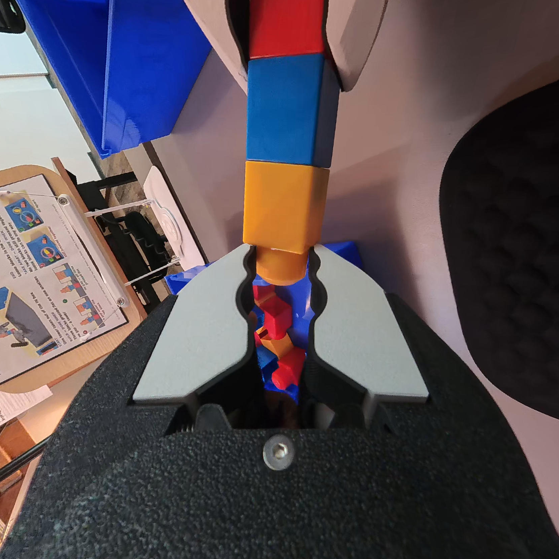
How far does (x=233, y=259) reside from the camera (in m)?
0.112

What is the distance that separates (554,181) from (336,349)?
12.9cm

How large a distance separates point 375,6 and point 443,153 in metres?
0.102

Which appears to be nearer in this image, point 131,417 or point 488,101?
point 131,417

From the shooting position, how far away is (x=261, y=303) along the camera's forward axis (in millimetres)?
365

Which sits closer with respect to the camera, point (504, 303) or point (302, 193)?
point (302, 193)

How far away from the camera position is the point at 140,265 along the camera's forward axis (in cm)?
170.9

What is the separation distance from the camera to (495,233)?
0.465 feet

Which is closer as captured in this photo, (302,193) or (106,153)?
(302,193)

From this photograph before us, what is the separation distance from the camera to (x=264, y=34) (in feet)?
0.316

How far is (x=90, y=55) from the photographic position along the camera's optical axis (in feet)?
1.135

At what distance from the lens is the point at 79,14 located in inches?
13.35

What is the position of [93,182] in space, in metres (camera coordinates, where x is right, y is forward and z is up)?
(-1.165, 1.662, 0.614)

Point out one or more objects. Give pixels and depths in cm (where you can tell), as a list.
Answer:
- round stud (282, 265): 12.9 cm
- blue bin (348, 253)
- instruction sheet (20, 277): 43.9 cm

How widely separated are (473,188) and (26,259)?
596 mm

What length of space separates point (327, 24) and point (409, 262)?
0.540 feet

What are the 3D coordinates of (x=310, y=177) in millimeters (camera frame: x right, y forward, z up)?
(12, 109, 42)

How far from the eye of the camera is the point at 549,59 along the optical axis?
0.111 meters
